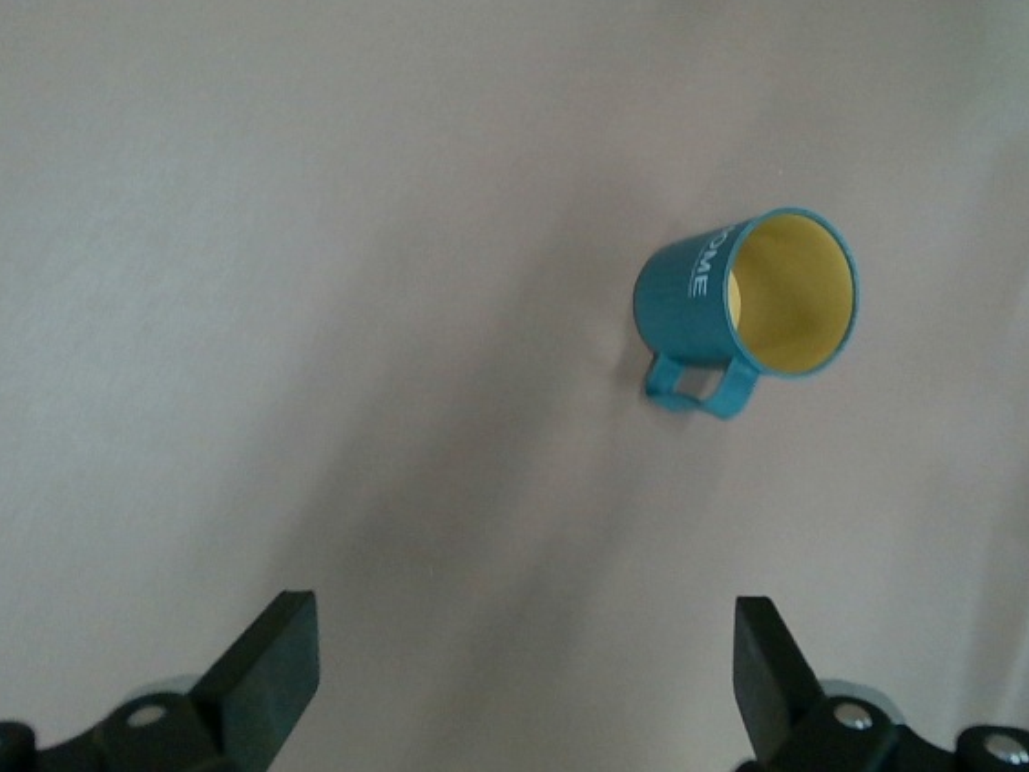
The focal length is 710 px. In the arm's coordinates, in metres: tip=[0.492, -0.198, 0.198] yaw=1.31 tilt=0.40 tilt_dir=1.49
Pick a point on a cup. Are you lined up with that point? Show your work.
Cup: at (752, 298)
Spot straight below the gripper: (397, 465)
Gap right in the image ≈ 0.198 m
Gap up in the image ≈ 0.080 m
Image right, in the arm's axes = (cos(yaw), sin(yaw)) = (cos(1.31), sin(1.31)) = (0.258, 0.966)
Image up, in the arm's axes = (-sin(yaw), cos(yaw)) = (-0.966, 0.258)
Move = gap right · image right + gap up · image up = 0.198 · (0.258, 0.966) + 0.080 · (-0.966, 0.258) = (-0.026, 0.212) m
Target = tip + move = (0.492, -0.198) + (-0.026, 0.212) = (0.466, 0.014) m
Distance to move = √((-0.026)² + 0.212²) = 0.214 m
Lined up (within 0.02 m)? 0.214 ≥ 0.02, so no
